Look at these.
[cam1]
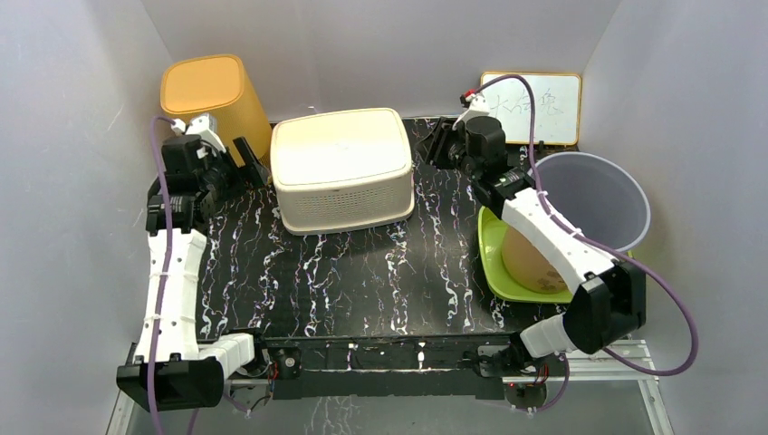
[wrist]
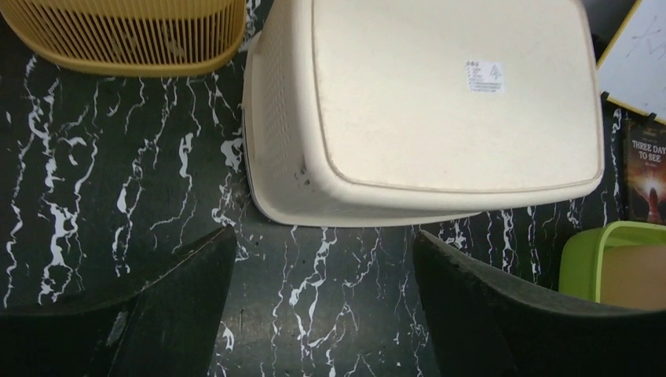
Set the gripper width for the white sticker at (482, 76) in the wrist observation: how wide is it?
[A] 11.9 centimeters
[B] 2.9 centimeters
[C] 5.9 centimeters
B
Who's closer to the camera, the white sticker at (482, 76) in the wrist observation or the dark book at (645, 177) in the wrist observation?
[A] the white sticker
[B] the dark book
A
